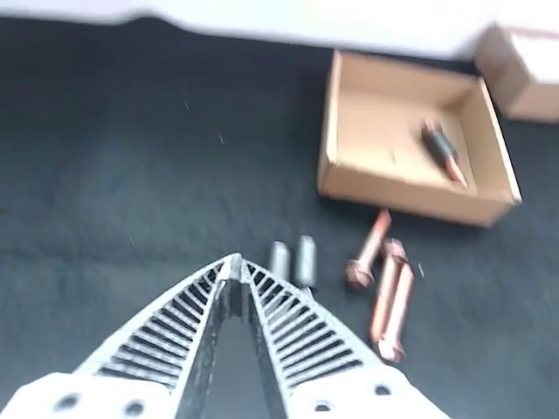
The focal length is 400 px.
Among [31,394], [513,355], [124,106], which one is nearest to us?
[31,394]

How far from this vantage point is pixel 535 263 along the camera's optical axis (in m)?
0.33

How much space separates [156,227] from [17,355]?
0.384 ft

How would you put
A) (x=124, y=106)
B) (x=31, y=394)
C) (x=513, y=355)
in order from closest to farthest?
(x=31, y=394)
(x=513, y=355)
(x=124, y=106)

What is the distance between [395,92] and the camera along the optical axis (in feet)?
1.36

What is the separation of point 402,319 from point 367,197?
102 millimetres

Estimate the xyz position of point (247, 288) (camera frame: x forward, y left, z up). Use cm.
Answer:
(11.9, 0.7, -2.5)

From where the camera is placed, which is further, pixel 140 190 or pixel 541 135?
pixel 541 135

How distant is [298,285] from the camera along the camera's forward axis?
287 millimetres

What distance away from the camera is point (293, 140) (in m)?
0.38

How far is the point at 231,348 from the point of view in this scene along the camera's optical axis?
25.8 centimetres

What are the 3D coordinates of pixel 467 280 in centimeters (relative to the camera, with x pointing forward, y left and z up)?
(31.4, -15.5, -5.9)

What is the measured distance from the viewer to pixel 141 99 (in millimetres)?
374

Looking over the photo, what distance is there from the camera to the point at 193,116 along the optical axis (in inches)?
14.80

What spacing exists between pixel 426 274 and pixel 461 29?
1.057ft

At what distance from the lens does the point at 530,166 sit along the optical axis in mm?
400

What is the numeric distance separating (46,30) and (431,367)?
18.40 inches

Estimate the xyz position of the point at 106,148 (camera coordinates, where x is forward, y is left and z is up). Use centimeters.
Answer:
(33.6, 13.8, 4.8)

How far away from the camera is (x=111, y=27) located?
1.396ft

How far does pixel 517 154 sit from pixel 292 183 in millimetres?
242

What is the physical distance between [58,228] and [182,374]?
246mm
